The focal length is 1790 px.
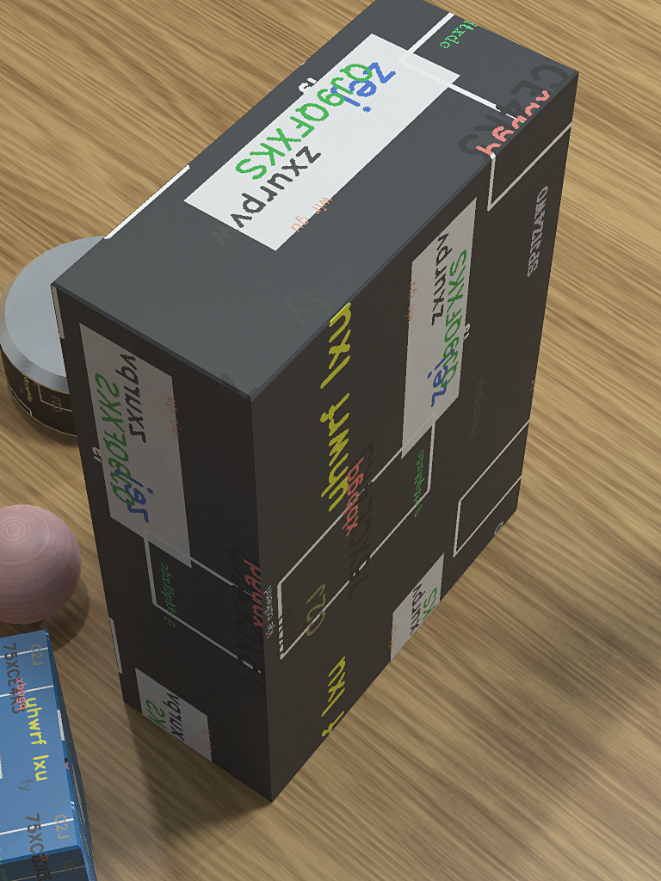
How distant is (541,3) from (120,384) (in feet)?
1.549

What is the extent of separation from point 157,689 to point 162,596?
65 mm

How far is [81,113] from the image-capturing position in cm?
82.5

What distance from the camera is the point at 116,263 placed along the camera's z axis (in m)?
0.468

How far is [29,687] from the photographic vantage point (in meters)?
0.526

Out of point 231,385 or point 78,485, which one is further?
point 78,485

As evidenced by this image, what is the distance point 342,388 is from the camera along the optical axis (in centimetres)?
48.4

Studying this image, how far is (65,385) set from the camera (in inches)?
26.83

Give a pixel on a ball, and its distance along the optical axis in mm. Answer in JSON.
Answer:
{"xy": [35, 563], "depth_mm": 625}

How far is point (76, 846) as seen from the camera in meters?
0.495

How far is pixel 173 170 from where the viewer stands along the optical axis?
80.2 cm

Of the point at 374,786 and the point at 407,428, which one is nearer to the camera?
the point at 407,428

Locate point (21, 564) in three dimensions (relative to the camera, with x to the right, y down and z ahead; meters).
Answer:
(-0.107, 0.043, 0.623)

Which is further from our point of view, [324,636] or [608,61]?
[608,61]

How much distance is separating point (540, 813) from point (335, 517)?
0.149m

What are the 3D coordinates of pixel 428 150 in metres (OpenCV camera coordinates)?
(0.027, -0.080, 0.495)

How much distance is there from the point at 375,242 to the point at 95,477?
115 mm

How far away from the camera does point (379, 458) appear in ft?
1.754
